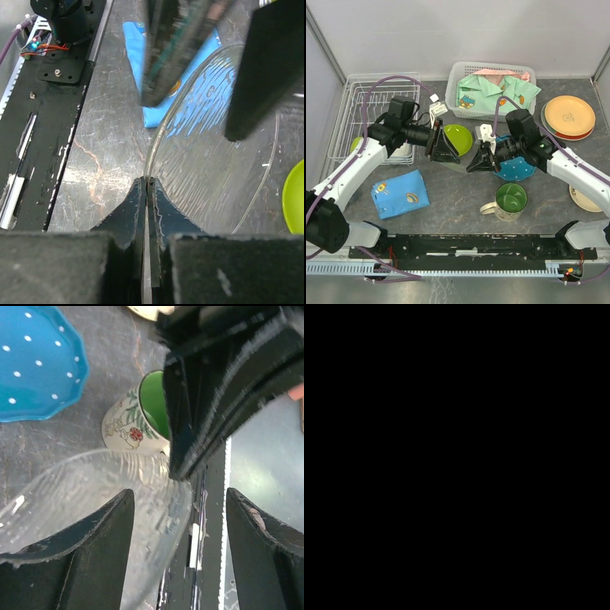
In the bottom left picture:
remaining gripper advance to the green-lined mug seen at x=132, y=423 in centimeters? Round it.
The gripper's remaining advance to be level with the green-lined mug seen at x=132, y=423 is 17 cm.

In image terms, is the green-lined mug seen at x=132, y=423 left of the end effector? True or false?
True.

